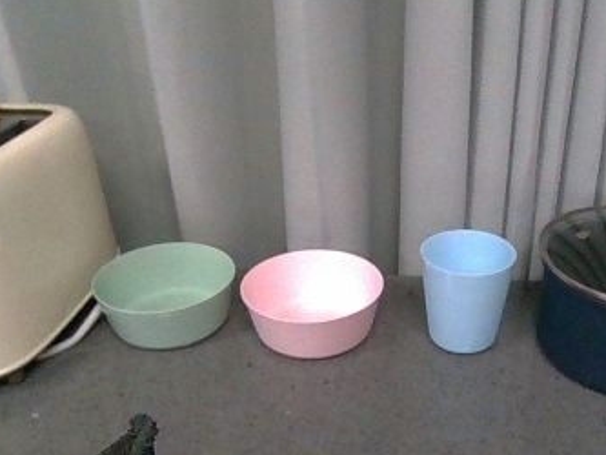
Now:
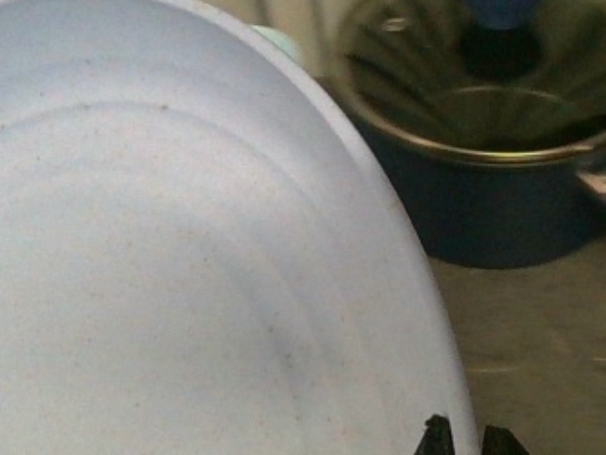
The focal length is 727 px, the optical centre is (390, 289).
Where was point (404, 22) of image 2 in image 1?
[587, 234]
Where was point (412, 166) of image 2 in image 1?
[599, 318]
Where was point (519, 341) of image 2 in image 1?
out of view
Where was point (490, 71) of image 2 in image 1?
out of view
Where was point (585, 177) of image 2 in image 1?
out of view
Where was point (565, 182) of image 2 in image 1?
out of view
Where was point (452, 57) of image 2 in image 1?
out of view
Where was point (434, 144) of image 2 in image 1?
out of view
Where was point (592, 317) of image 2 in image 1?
out of view
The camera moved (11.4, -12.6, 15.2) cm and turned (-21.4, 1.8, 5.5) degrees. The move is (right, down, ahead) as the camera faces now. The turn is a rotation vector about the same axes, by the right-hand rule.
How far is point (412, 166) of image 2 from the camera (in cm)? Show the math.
Same point in image 1: (599, 318)
Lens distortion: small
With the camera's turn undone = (599, 318) rotated by (21.4, -1.8, -5.5) degrees = (575, 18)
Shift in x = 575 - 412 = 163 px
Pixels from centre = 575 - 390 = 185 px
Depth = (focal length * move right - pixels from centre * move ahead) / shift = (727 * 11.4 - 185 * 15.2) / 163 = (8287.8 - 2812) / 163 = 5475.8 / 163 = 33.6 cm
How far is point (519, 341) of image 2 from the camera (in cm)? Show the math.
Same point in image 1: out of view, so can't triangulate
Depth ≈ 35.8 cm
